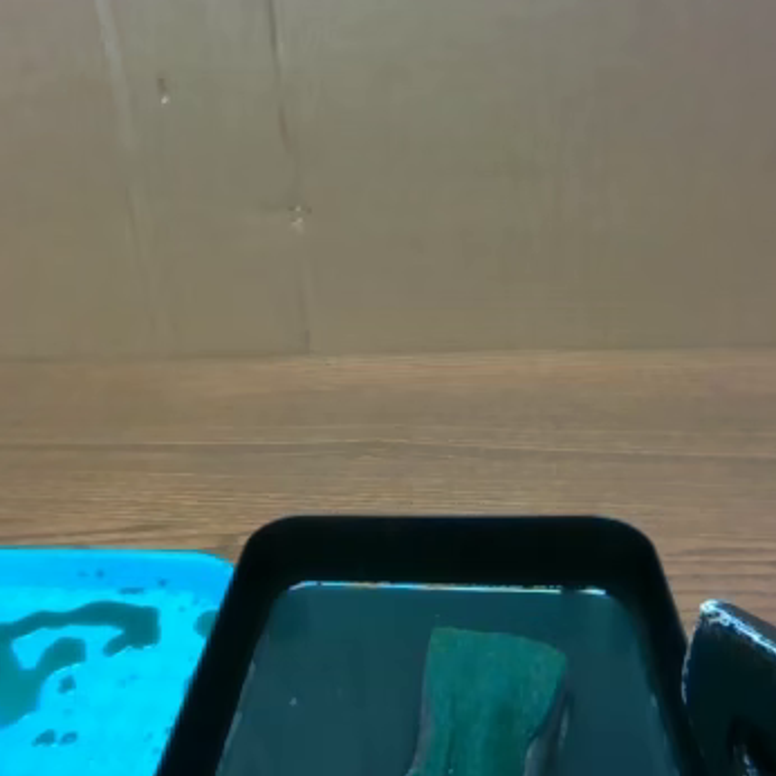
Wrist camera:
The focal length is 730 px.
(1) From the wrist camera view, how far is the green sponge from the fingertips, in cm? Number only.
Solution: 24.3
